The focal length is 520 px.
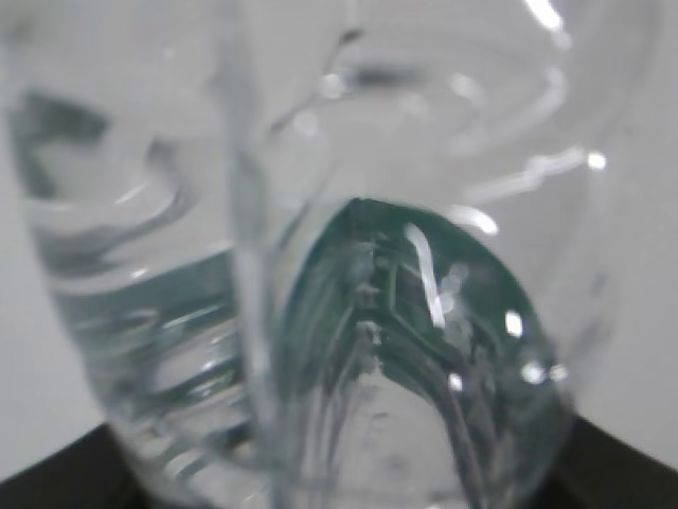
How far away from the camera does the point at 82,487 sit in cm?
6.3

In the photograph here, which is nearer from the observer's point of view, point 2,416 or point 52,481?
point 52,481

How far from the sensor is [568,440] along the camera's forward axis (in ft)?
0.243

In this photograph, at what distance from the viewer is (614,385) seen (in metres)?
0.285

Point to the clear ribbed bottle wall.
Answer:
[318, 318]

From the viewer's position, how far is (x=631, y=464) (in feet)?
0.221

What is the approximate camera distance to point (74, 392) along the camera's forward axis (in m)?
0.335

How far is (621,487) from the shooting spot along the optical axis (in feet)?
0.202

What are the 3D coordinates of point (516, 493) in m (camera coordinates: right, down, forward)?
(0.025, 0.038, 0.076)

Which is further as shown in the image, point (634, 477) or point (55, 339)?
point (55, 339)

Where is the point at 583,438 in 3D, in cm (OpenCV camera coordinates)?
(3.4, 2.9, 7.5)

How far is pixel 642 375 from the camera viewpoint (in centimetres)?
28.2

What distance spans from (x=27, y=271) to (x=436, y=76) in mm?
260

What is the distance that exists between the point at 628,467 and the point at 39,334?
317 mm

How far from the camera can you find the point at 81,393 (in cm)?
34.2

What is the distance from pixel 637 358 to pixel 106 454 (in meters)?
0.291
